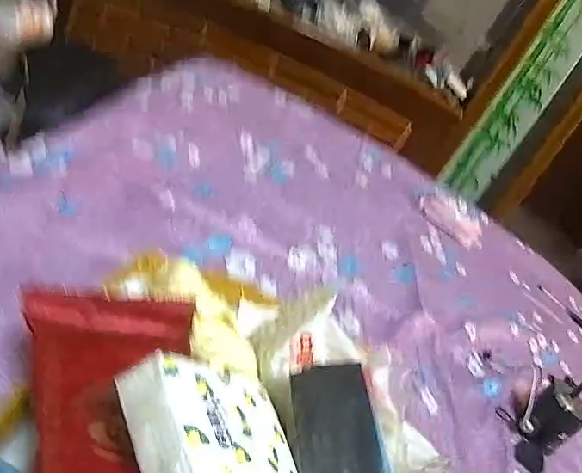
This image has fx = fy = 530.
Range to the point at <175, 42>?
1291 millimeters
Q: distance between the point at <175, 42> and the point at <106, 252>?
1080 millimeters
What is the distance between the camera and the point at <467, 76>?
1396 millimeters
